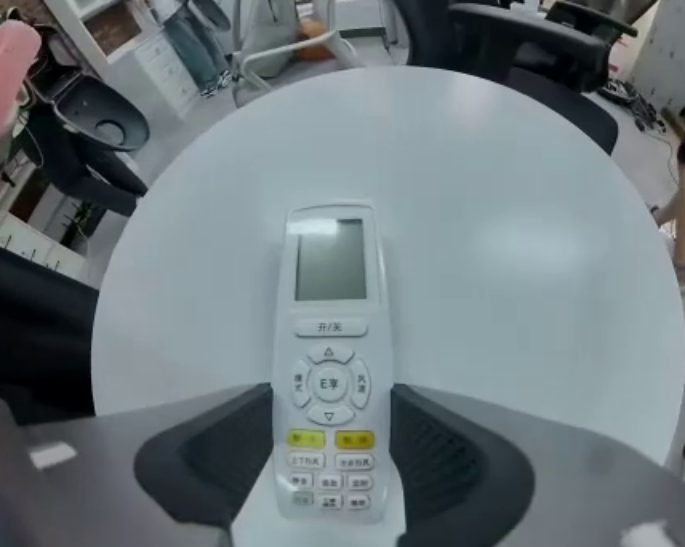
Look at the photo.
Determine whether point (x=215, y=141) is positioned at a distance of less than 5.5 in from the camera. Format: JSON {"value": false}
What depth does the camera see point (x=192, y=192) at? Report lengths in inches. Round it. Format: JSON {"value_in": 9}
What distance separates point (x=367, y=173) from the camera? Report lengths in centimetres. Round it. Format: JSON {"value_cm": 20}
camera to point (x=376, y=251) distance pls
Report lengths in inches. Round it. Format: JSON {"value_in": 5}
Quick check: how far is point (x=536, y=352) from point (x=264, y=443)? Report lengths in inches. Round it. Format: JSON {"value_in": 6}
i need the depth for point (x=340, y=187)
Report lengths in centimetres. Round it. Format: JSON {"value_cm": 20}
